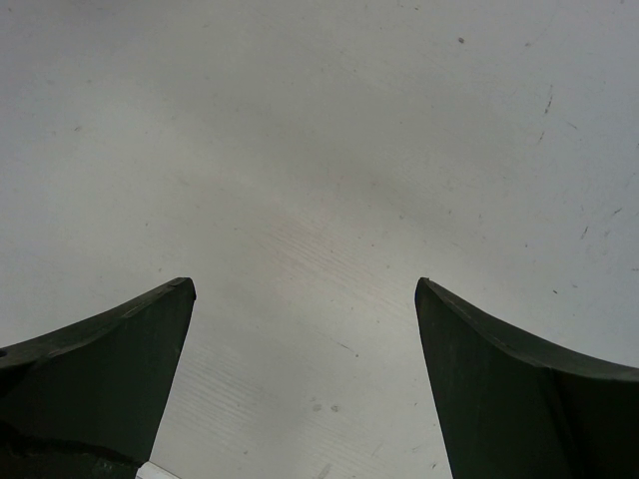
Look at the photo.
Give me the range from the camera to the point at (93, 86). Use inches.
13.6 inches
How far off is the point at (313, 293) from whoever took this picture in inches?
13.5 inches
What is the distance between the camera and the point at (53, 71) in inches?
13.5 inches
nearer the camera? the point at (606, 37) or the point at (131, 85)
The point at (131, 85)
